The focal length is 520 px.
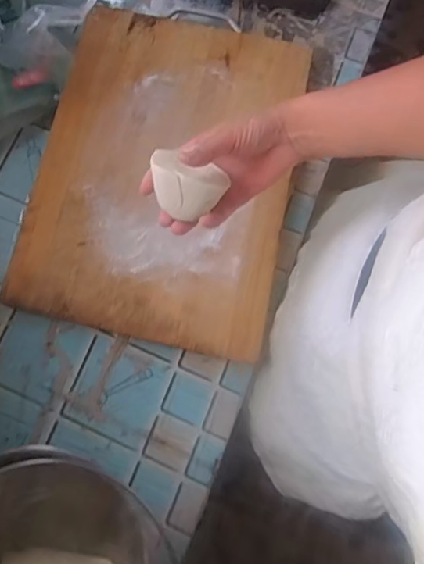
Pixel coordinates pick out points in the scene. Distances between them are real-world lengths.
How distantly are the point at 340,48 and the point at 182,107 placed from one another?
0.232 metres

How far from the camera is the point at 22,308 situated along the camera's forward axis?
59.6 cm

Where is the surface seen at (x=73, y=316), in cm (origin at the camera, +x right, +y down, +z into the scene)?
(-16.0, 3.2, 59.7)

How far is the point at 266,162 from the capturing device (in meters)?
0.450

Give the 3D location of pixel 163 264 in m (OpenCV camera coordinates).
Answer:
(-0.058, -0.027, 0.601)

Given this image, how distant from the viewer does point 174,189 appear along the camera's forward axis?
0.432m

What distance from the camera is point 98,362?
24.30 inches

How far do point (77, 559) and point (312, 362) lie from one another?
32.0 cm

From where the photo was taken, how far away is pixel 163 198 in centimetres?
43.9

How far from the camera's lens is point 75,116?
0.611 m

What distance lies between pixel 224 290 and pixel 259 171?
0.189 metres

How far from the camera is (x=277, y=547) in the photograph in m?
1.370

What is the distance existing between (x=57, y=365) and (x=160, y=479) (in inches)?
6.51

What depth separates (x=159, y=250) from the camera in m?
0.600

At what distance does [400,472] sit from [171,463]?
398 millimetres

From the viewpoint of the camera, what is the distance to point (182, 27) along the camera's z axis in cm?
62.8

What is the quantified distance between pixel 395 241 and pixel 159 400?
1.093 ft

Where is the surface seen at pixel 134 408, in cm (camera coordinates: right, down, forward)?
(-9.1, 13.1, 61.9)
